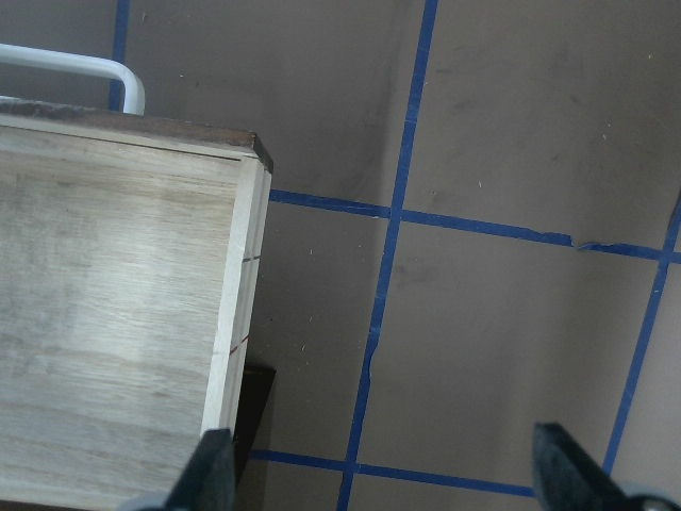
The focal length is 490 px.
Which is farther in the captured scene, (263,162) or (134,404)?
(134,404)

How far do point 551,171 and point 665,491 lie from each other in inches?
12.79

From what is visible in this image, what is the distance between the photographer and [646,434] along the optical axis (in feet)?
1.489

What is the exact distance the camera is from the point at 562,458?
125 mm

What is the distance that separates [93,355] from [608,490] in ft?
0.983

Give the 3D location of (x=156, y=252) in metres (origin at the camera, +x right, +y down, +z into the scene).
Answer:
(-0.118, -0.003, 0.315)

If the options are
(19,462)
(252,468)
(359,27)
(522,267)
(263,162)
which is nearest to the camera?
(263,162)

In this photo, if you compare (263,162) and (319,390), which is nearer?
(263,162)

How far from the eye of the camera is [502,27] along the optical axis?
393 mm

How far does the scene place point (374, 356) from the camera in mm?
441

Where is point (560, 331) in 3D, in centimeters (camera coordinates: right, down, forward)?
(19.3, 6.6, 43.7)

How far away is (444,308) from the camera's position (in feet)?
1.423

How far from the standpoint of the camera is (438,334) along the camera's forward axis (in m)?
0.438

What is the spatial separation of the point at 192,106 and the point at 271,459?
320mm

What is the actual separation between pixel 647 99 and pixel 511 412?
291 millimetres

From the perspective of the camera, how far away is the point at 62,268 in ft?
1.028

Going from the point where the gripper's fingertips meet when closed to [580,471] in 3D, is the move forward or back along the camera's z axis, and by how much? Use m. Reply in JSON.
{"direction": "back", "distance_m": 0.044}

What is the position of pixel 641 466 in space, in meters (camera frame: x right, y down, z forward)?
(0.280, 0.196, 0.459)

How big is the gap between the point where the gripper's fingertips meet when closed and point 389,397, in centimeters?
29.7

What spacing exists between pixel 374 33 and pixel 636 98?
0.221 metres

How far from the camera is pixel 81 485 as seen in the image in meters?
0.318

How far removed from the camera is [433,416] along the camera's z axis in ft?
1.480

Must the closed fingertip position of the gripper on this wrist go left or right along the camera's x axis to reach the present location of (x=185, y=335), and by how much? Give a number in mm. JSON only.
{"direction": "left", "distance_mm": 112}

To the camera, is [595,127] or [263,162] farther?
[595,127]

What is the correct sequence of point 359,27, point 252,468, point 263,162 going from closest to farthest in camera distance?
point 263,162 → point 359,27 → point 252,468

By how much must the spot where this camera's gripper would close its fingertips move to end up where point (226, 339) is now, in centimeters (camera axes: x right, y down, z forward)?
(-7.5, -1.3, 10.9)

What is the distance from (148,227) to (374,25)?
23.7 centimetres
